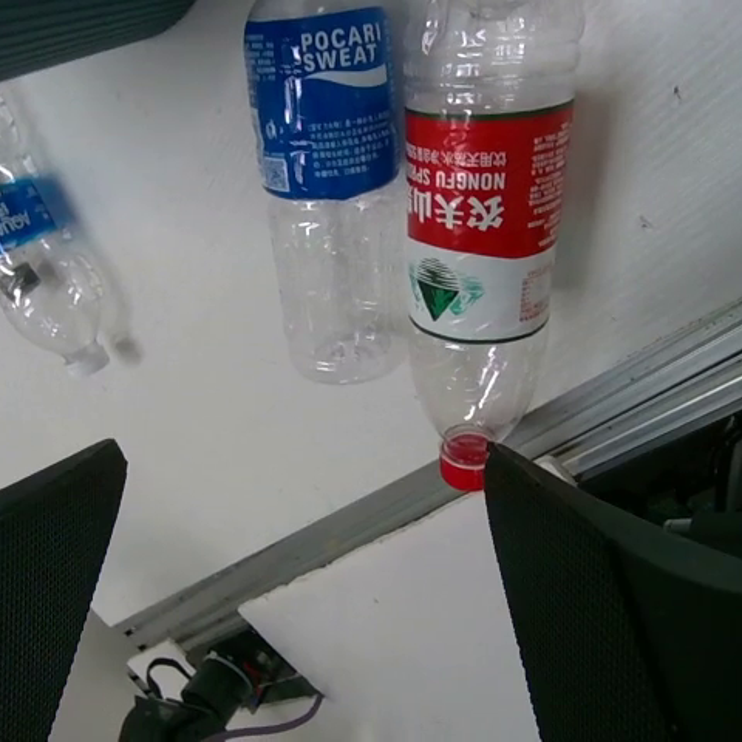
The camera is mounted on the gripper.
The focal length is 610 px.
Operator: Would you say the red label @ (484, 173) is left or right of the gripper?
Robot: My answer: right.
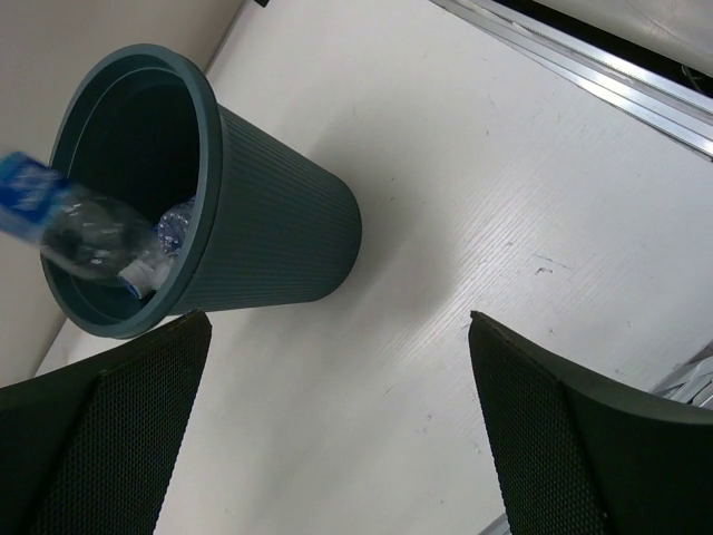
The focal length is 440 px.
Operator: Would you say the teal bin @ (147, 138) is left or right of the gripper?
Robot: My answer: left.
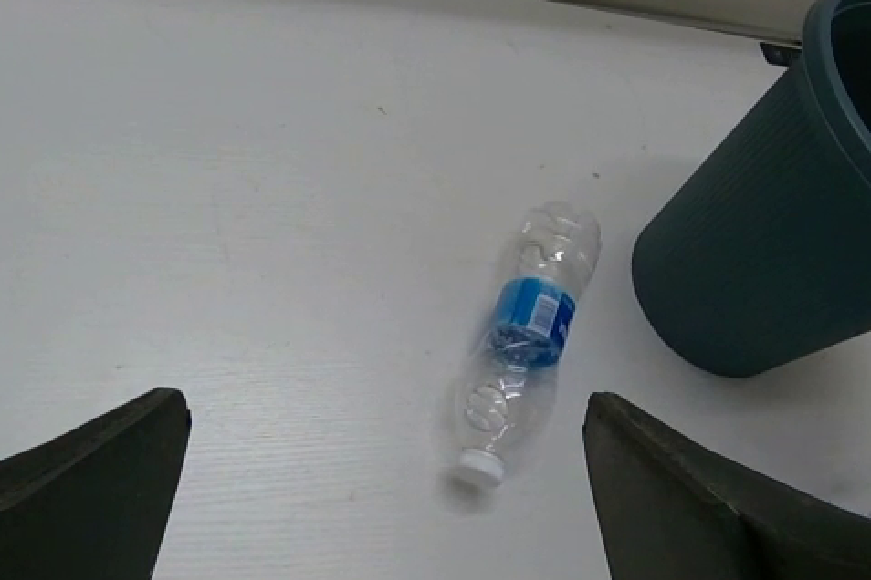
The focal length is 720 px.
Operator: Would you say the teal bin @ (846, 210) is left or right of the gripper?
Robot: My answer: right.
